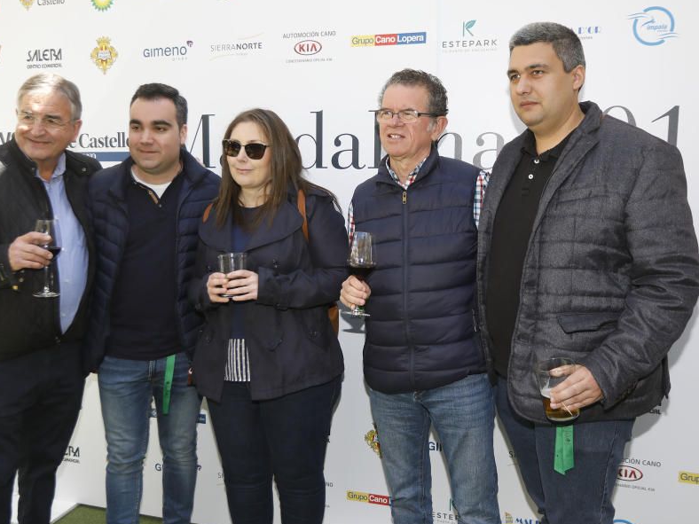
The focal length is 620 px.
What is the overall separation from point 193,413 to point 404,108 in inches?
63.9

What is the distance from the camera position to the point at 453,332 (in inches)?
87.7

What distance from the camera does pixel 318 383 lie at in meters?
2.30

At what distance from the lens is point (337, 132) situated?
3.11 meters

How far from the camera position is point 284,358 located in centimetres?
226

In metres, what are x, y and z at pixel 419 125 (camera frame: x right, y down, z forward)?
(0.25, -0.50, 2.27)

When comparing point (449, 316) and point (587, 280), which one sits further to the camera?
point (449, 316)

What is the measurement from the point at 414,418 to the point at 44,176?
177 centimetres

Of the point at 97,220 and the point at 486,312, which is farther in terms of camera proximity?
the point at 97,220

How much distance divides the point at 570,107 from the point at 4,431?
2399 mm

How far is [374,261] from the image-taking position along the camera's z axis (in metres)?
2.18

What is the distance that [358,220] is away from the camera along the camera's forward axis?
2.40 meters

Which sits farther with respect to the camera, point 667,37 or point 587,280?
point 667,37

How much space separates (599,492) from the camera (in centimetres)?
189

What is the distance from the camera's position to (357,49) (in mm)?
3033

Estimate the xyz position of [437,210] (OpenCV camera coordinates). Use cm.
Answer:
(32, -19, 226)

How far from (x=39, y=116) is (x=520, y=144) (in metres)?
1.83

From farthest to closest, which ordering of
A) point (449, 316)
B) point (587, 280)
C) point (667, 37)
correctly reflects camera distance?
1. point (667, 37)
2. point (449, 316)
3. point (587, 280)

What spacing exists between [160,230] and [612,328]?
175cm

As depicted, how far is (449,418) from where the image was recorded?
7.48 ft

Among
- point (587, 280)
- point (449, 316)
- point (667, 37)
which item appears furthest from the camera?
point (667, 37)

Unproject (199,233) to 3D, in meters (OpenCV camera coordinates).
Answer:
(-0.59, -0.11, 2.43)

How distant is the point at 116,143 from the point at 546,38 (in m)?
2.45
